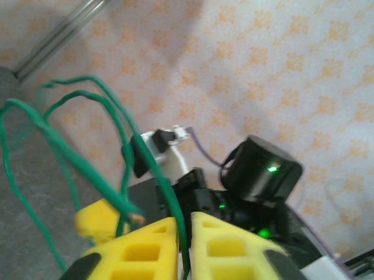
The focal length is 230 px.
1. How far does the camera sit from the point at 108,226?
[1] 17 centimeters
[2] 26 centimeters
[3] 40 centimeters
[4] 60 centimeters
[1]
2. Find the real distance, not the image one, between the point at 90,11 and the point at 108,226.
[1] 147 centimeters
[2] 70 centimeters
[2]
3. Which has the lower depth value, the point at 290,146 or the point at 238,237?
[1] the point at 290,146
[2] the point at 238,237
[2]
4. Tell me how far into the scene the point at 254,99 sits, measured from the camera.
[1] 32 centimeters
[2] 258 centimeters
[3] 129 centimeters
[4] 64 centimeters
[4]
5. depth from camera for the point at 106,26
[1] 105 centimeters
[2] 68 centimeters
[2]
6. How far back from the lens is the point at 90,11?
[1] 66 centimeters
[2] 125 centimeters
[1]
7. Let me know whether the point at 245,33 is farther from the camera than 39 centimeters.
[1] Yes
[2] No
[1]
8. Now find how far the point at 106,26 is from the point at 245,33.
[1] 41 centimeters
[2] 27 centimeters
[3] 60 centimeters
[1]
